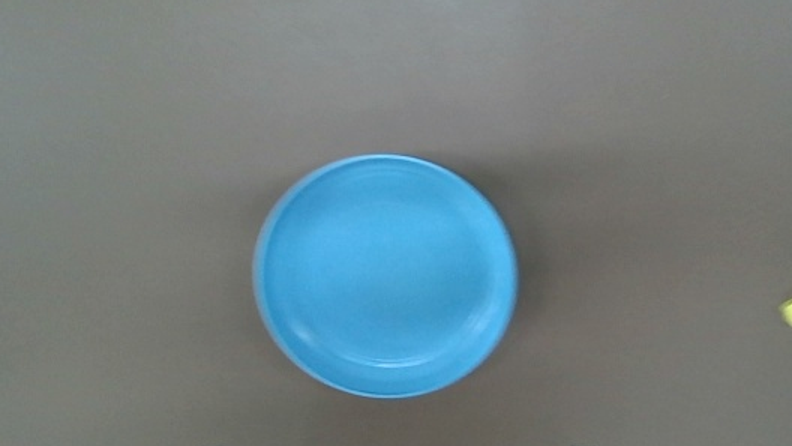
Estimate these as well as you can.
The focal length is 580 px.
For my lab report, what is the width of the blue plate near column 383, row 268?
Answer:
19.9 cm.
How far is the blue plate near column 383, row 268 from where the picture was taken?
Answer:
46.0 cm.
